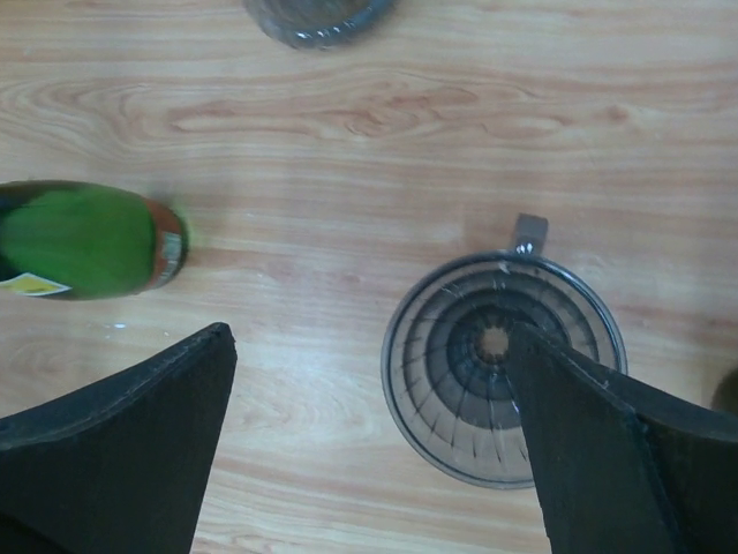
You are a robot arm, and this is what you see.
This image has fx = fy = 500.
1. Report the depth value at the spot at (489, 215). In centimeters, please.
29.7 cm, roughly.
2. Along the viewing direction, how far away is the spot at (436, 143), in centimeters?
The spot at (436, 143) sits about 30.3 cm away.
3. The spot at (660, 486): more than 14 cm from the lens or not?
No.
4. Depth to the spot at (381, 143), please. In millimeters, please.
Roughly 310 mm from the viewpoint.
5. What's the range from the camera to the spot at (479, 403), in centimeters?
I'd estimate 25.4 cm.
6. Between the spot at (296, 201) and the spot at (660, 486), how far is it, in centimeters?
Around 28.1 cm, point to point.
